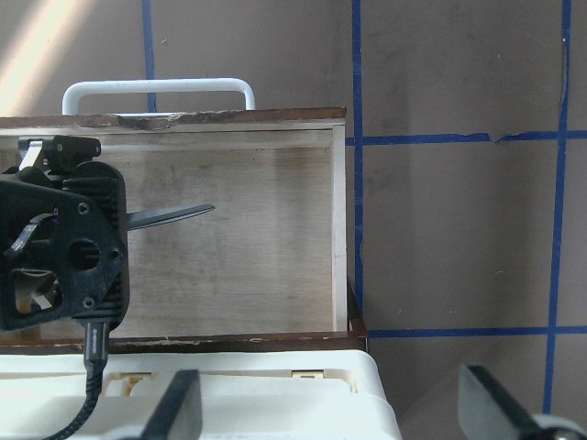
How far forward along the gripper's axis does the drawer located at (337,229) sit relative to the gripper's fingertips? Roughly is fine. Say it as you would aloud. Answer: twenty centimetres
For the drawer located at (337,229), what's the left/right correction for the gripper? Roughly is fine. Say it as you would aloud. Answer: right two centimetres
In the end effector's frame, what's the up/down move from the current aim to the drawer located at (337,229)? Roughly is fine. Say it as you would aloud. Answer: up three centimetres
